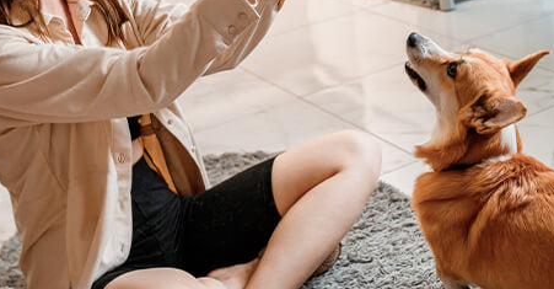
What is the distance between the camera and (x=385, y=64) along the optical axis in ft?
8.97

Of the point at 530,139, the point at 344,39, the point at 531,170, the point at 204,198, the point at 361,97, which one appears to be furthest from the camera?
the point at 344,39

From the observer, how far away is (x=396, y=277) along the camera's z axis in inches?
65.0

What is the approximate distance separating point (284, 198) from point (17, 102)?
1.65ft

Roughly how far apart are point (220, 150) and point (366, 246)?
0.67m

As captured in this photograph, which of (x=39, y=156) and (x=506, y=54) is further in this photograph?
(x=506, y=54)

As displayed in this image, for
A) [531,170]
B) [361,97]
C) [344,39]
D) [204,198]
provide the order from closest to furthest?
[531,170] → [204,198] → [361,97] → [344,39]

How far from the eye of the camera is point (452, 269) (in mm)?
1422

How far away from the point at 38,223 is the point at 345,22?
192cm

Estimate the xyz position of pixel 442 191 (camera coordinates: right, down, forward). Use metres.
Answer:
(0.24, 0.07, 1.39)

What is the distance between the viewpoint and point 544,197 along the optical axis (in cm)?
128

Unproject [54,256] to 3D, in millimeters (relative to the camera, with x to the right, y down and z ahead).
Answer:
(-318, 161, 1437)

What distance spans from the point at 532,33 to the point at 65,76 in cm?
183

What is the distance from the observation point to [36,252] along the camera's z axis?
4.75 feet

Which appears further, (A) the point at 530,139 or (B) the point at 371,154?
(A) the point at 530,139

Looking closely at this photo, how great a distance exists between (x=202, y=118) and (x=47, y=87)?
130 cm

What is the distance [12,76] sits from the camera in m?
1.30

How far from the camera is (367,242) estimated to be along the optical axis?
1.78 metres

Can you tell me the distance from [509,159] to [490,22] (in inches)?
63.9

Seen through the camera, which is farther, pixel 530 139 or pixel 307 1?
pixel 307 1

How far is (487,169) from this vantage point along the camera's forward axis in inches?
53.7

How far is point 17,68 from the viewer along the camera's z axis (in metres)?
1.29

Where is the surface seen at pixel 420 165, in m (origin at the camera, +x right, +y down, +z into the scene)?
(0.31, 0.05, 2.04)
